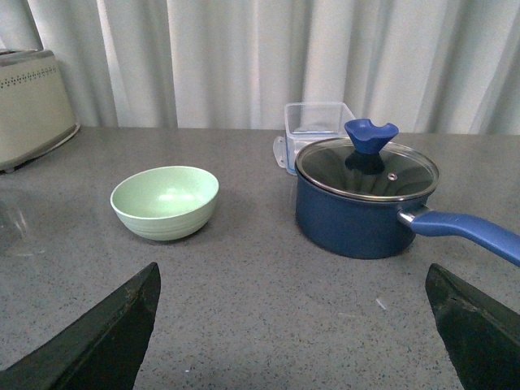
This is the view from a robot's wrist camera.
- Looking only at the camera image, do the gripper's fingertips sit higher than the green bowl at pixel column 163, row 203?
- No.
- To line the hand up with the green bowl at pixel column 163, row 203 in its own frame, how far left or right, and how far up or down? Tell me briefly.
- It's 5.8 in left and 6.7 in down.
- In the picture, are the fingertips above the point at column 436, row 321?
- Yes.
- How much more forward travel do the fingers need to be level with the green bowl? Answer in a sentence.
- Moving straight along its axis, the tool tip reaches the level of the green bowl after 12.7 in.
